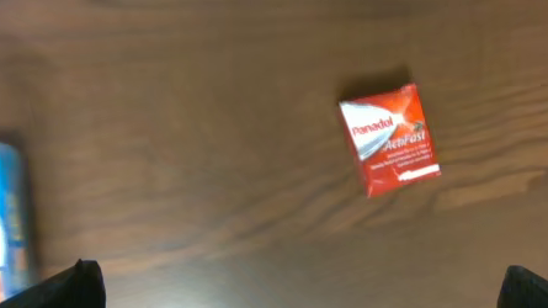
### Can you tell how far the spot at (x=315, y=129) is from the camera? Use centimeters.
38.0 cm

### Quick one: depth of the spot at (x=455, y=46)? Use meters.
0.385 m

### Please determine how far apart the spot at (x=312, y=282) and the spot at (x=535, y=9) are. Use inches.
14.0 in

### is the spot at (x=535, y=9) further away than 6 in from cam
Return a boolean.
true

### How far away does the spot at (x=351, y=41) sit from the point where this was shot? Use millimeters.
383 mm

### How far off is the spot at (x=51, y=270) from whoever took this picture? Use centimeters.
37.0 cm

